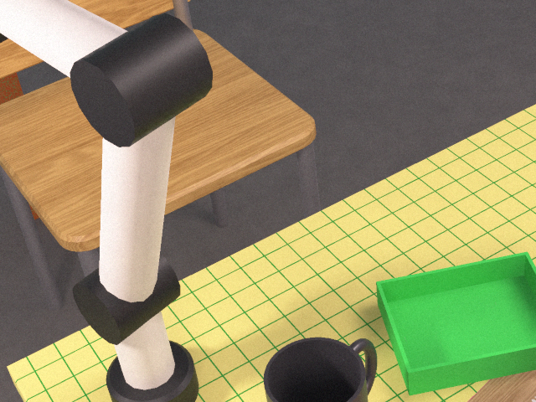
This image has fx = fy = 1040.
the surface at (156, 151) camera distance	26.1 inches
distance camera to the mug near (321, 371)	33.1 inches
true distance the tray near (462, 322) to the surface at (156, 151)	15.8 inches
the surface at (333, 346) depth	32.1 inches
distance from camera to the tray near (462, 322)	37.2 inches
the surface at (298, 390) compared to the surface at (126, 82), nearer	The surface at (126, 82)
